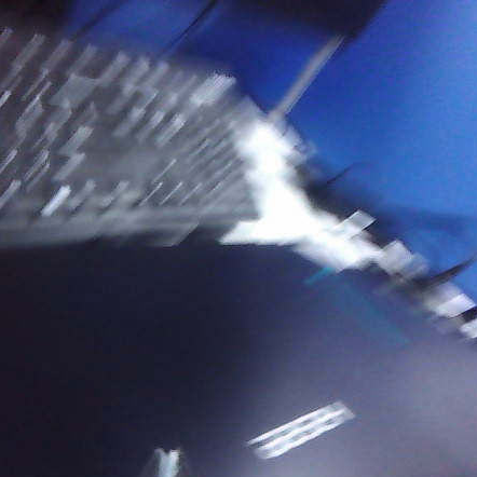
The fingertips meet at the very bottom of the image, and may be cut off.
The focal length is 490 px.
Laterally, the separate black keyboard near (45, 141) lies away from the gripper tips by 98 mm left.
